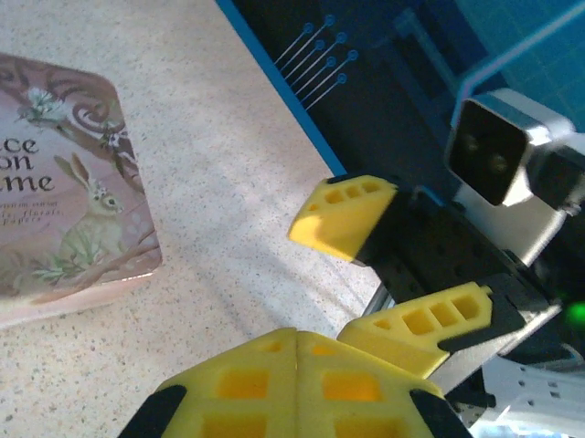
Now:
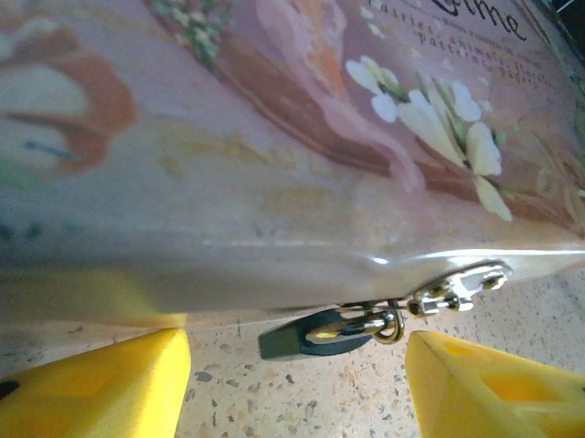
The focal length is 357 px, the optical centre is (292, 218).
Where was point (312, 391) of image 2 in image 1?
out of view
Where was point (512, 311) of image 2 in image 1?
[164, 326]
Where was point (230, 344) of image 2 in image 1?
out of view
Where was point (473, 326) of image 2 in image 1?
[121, 337]
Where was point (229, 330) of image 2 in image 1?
out of view
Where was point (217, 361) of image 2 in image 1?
out of view
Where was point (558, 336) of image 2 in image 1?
[204, 339]
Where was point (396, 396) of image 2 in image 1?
[31, 380]
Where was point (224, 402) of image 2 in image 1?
out of view
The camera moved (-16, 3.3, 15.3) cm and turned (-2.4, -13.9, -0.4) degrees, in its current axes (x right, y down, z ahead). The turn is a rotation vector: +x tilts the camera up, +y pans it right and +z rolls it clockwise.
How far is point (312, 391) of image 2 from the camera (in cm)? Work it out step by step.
In image 1: out of view, so can't triangulate
Depth: about 12.1 cm
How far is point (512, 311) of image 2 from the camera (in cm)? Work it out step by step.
In image 1: (164, 326)
Lens distortion: small
Corrected for the turn = (164, 326) rotated by (2.4, 13.9, 0.4) degrees = (256, 304)
Parallax in x = 256 - 512 = -256 px
Pixels from centre = 256 - 292 = -36 px
Depth = (focal length * move right - pixels from centre * move ahead) / parallax = (357 * (-16) - (-36) * 15.3) / (-256) = (-5712 - (-550.8)) / (-256) = -5161.2 / (-256) = 20.2 cm
